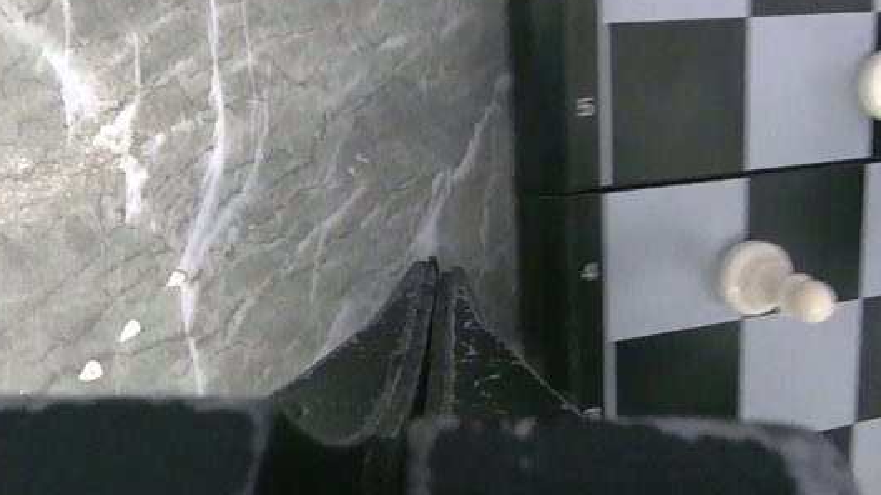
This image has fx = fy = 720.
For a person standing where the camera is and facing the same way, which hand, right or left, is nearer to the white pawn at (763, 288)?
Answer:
right
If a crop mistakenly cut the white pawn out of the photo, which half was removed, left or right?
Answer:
right
